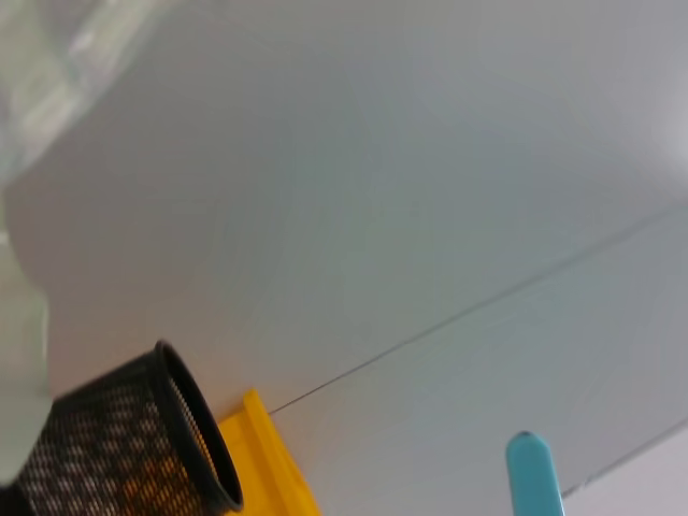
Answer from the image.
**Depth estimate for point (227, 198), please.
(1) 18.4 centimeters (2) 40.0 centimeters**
(2)

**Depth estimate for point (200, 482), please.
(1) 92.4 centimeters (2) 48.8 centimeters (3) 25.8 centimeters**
(3)

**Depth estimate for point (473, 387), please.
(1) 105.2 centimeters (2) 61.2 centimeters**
(2)

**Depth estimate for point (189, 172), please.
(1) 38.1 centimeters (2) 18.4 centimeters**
(1)

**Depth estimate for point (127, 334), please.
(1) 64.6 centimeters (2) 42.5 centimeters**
(2)

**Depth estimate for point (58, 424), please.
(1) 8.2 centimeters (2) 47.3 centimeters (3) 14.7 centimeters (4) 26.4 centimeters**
(4)

